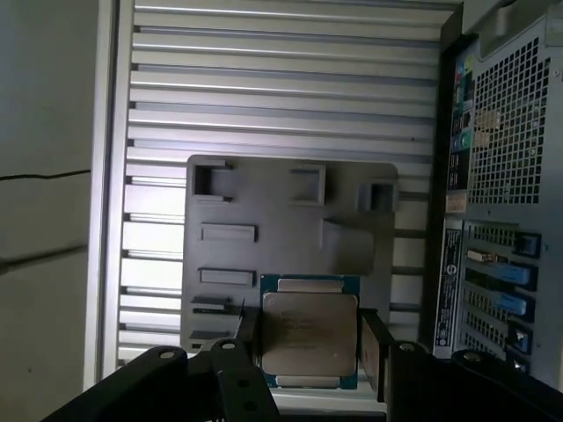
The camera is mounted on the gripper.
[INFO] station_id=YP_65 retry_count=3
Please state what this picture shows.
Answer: The picture shows a gripper holding a square, metal-topped computer processor above a grey moulded plate on a slatted metal surface.
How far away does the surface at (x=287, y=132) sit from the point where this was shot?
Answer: 364 mm.
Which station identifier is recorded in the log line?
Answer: YP_65
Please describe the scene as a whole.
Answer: A dark gripper at the bottom of the view holds a square processor between its fingers. Beneath it, a grey plate with raised and recessed features rests on a ridged, silvery metal surface. On the right is a metal computer case with a perforated panel and several blue parts, while a plain grey area with a dark cable lies on the left.
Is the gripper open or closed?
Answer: The gripper is closed on a square processor.
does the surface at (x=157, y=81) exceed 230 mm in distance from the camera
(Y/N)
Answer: Y.
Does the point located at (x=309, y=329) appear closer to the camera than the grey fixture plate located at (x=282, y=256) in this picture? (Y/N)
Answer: Y.
